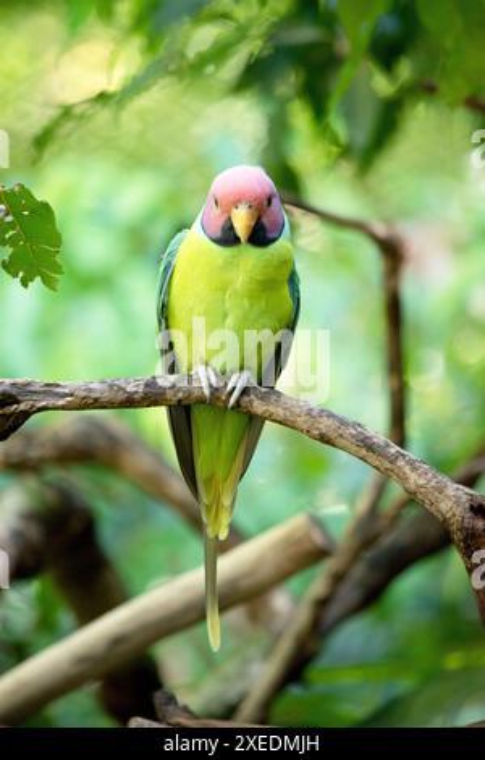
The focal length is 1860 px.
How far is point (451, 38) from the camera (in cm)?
98.3
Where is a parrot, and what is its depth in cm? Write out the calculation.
Location: (230, 301)
Endpoints: (210, 646), (240, 165)
Size in the image = sqrt((240 - 210)**2 + (646 - 165)**2) = 482 px
Real size ~ 27.5 cm
Distance from the camera = focal length * real size / size in the image = 1860 * 27.5 / 482 = 106.1 cm
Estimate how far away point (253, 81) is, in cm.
124.7
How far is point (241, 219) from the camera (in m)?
0.971
